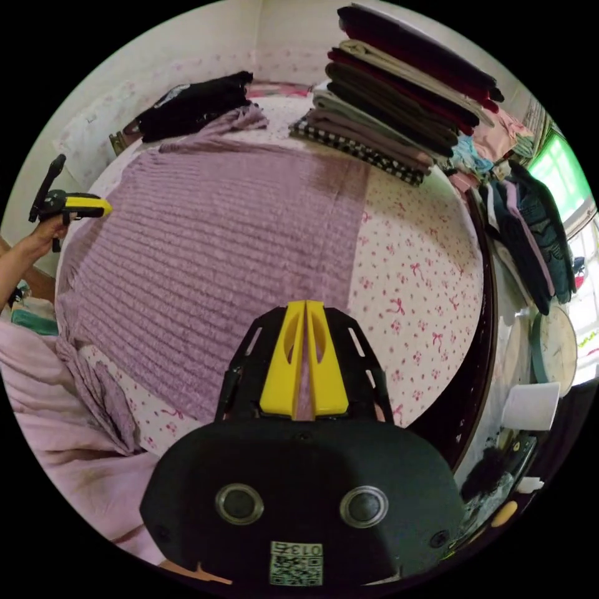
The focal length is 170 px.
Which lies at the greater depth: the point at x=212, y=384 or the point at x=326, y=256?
the point at x=326, y=256

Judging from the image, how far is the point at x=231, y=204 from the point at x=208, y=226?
6.4 cm

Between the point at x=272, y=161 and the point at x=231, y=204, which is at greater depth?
the point at x=272, y=161

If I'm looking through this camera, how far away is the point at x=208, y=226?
25.2 cm

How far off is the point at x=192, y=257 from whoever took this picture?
23.5 cm

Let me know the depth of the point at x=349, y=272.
26.2 cm

